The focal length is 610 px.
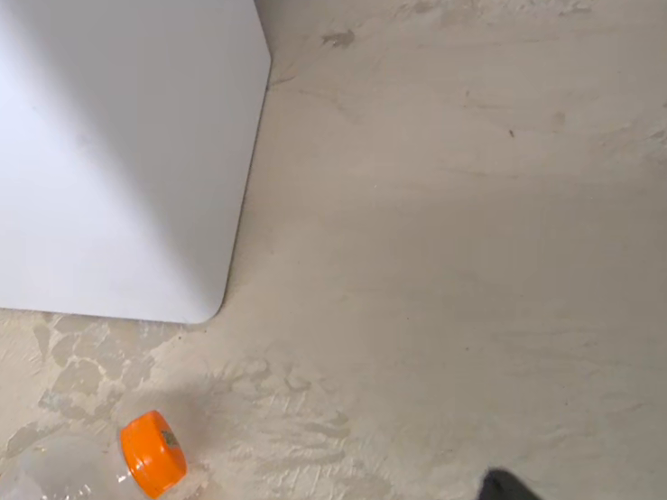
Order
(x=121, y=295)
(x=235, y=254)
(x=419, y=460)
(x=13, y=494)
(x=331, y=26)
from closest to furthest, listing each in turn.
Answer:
(x=13, y=494)
(x=419, y=460)
(x=121, y=295)
(x=235, y=254)
(x=331, y=26)

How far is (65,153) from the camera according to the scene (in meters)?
0.201

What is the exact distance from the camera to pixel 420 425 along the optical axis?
293 mm

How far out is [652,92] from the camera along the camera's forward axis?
1.155ft

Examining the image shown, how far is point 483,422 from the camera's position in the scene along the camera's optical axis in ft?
0.948

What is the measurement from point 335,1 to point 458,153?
0.154 metres

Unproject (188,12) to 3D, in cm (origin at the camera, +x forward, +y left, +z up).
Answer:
(27.2, 6.9, 10.5)

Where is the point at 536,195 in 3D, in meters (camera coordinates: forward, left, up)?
(0.335, -0.095, 0.028)

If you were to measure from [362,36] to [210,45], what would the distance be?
0.141m

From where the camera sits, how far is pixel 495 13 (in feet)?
1.308

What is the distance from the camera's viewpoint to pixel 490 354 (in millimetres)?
302

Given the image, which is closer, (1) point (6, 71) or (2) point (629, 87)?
(1) point (6, 71)

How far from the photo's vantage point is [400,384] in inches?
11.87

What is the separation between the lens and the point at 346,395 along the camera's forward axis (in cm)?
30.3

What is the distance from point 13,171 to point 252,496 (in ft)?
0.562

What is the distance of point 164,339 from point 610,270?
21.5cm

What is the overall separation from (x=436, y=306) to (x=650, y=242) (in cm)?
9.5

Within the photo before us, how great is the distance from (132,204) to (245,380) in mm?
115

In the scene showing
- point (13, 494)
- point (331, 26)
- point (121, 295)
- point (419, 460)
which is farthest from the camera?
point (331, 26)

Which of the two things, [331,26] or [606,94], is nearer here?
[606,94]

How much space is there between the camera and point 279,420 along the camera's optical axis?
30.2cm

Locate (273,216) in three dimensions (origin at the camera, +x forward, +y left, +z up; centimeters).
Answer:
(35.7, 3.7, 1.9)

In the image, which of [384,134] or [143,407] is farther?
[384,134]
